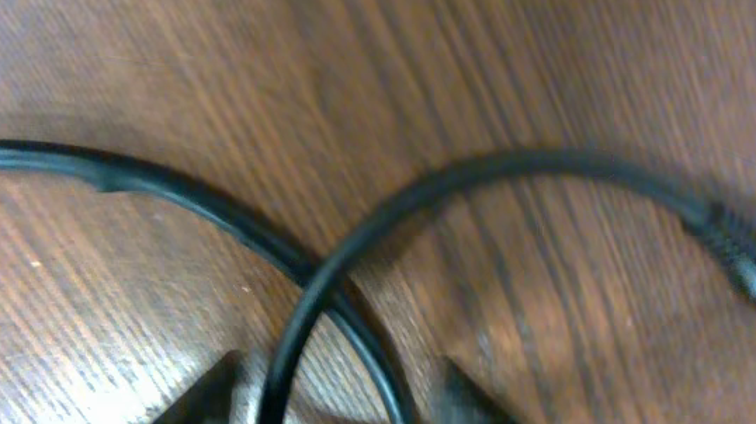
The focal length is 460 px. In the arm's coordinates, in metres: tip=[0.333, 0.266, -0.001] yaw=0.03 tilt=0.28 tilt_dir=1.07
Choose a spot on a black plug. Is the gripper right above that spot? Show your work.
Black plug: at (755, 259)
Going straight down, the gripper lands at: (334, 365)
Error right in the image ~ 0.100 m
Error up in the image ~ 0.022 m
Image right, in the arm's axes = (cos(yaw), sin(yaw)) = (cos(0.03), sin(0.03)) = (1.000, 0.030)
Image up, in the arm's axes = (-sin(yaw), cos(yaw)) = (-0.030, 1.000)
Move = error right * image right + error up * image up = 0.100 * (1.000, 0.030) + 0.022 * (-0.030, 1.000) = (0.099, 0.025) m
Target = tip + move = (0.333, 0.266) + (0.099, 0.025) = (0.432, 0.291) m
Distance to move = sqrt(0.099**2 + 0.025**2) = 0.102 m
Lined up (within 0.02 m)? 0.102 >= 0.02, so no
